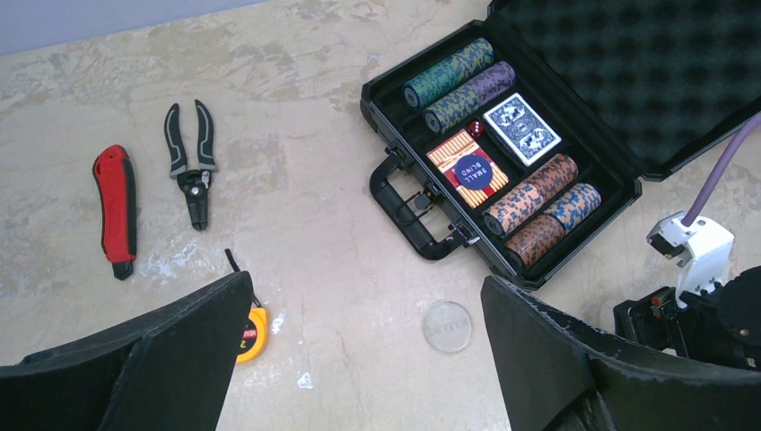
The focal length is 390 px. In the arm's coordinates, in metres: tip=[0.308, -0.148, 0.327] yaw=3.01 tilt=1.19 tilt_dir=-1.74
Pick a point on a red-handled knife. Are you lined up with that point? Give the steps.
Red-handled knife: pixel (112, 168)
Where the gripper would land, going straight down: (355, 331)
Error right in the picture ≈ -0.292 m
Error up in the picture ≈ 0.180 m
Picture right, in the arm's axes = (cos(yaw), sin(yaw)) = (cos(3.01), sin(3.01)) = (-0.991, 0.131)
Picture up, in the arm's axes = (-sin(yaw), cos(yaw)) = (-0.131, -0.991)
Move = error right × picture right + error up × picture up = -0.292 × (-0.991, 0.131) + 0.180 × (-0.131, -0.991) = (0.266, -0.217) m
Target = tip + move = (0.308, -0.148) + (0.266, -0.217) = (0.574, -0.365) m
Distance to move = √(0.266² + (-0.217)²) = 0.343 m
Lined up (within 0.02 m)? 0.343 ≥ 0.02, so no
